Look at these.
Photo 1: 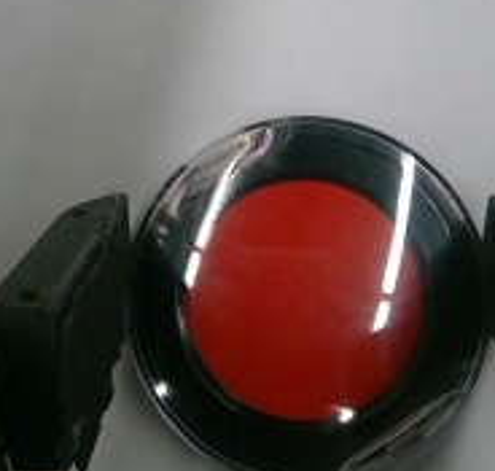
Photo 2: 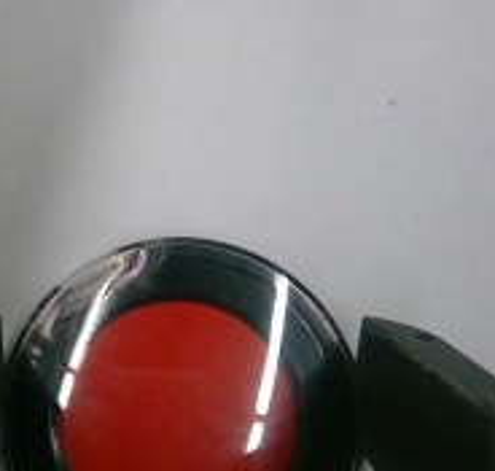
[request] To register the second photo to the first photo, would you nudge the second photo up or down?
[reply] Up.
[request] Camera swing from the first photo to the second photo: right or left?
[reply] Right.
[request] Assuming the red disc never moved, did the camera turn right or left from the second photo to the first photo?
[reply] Left.
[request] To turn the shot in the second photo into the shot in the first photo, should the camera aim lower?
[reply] Yes.
